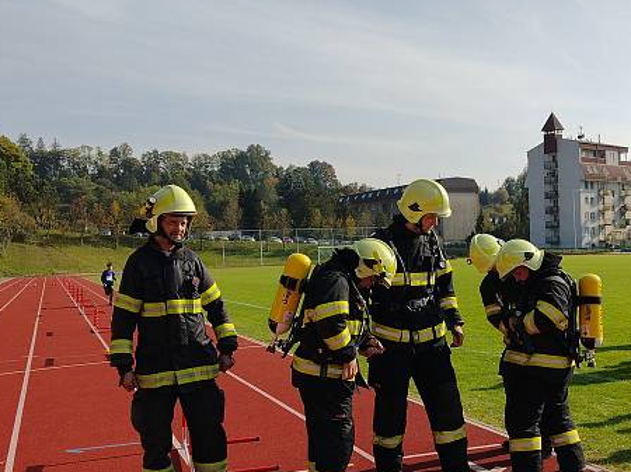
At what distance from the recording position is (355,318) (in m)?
5.45

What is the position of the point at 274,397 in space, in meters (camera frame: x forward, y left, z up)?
(10.51, 0.60, -2.38)

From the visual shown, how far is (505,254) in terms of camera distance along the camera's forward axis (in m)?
5.99

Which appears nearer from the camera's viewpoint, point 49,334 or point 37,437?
point 37,437

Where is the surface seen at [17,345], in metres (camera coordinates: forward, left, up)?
(19.61, 7.75, -2.92)

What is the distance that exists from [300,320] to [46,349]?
1423cm

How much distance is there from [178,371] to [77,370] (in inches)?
382

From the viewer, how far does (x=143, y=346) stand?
5542 millimetres

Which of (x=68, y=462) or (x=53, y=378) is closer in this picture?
(x=68, y=462)

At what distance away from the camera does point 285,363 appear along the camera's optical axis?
13.6 m

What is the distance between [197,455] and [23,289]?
51485 millimetres

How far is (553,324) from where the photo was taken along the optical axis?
571 centimetres

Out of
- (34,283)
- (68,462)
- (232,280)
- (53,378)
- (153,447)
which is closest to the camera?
(153,447)

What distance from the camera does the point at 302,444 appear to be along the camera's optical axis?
7.89 meters

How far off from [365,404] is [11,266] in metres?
81.4

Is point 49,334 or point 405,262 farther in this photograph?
point 49,334

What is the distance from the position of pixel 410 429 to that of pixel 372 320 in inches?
105

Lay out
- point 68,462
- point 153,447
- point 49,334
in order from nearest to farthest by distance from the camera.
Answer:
point 153,447 → point 68,462 → point 49,334

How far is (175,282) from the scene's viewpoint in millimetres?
5612

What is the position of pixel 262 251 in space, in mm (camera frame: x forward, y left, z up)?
(79857, 5608, -1813)

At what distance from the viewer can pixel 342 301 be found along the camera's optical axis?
5.28 m

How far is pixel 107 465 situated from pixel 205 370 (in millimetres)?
2683

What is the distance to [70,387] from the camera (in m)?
12.6
